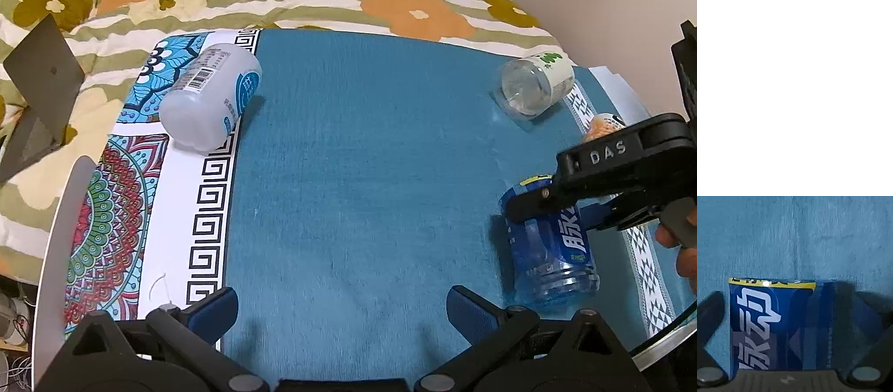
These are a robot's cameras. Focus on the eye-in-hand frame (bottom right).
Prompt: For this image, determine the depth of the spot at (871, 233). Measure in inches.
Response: 6.6 in

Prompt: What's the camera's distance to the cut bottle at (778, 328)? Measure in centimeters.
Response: 11.8 cm

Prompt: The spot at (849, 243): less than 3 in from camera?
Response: nope

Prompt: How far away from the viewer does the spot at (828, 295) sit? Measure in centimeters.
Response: 12.9 cm

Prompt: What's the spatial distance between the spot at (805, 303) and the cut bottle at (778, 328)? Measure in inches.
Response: 0.7 in

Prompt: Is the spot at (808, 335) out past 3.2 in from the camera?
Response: yep

